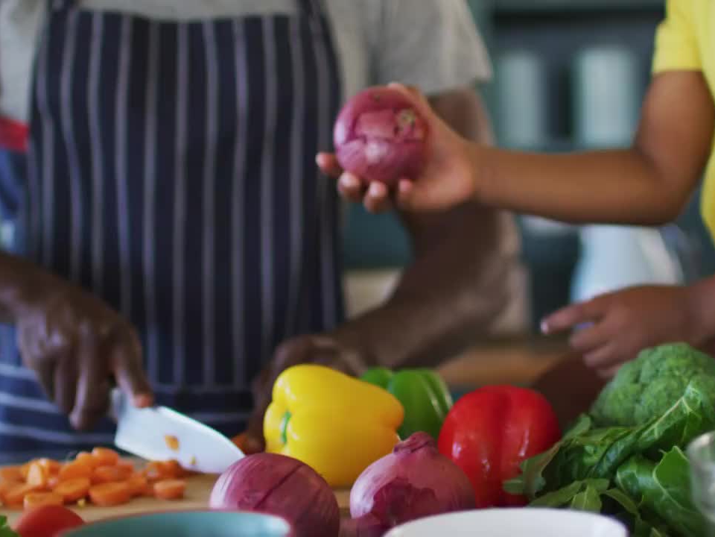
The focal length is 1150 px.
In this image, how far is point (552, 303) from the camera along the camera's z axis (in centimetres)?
316

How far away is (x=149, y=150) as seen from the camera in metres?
1.43

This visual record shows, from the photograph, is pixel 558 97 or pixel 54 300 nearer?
pixel 54 300

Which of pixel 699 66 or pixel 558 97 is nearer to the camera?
pixel 699 66

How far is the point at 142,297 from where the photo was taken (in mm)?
1465

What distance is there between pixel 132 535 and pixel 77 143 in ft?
3.27

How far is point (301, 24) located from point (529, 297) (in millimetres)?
1767

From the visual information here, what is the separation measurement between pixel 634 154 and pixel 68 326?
601 millimetres

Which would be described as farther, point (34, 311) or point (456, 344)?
point (456, 344)

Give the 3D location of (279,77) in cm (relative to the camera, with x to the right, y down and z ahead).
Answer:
(-10, -24, 144)

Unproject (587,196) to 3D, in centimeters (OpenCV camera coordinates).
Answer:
(21, -7, 106)

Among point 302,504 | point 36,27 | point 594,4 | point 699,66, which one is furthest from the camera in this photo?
point 594,4

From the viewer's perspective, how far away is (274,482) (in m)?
0.66

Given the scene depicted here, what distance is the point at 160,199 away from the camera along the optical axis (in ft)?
4.73

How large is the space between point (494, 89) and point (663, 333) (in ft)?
7.07

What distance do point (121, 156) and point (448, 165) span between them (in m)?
0.54

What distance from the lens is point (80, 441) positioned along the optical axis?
1.44 metres

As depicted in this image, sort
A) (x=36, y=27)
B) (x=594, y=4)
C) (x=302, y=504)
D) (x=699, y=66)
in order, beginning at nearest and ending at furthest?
(x=302, y=504), (x=699, y=66), (x=36, y=27), (x=594, y=4)

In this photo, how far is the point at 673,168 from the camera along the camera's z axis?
3.54 feet

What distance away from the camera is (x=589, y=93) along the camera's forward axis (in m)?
3.00

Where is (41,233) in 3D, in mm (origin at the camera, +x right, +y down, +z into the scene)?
(-403, -45, 1475)

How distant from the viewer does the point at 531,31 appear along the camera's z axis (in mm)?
3137

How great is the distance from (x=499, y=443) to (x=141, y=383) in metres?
0.43
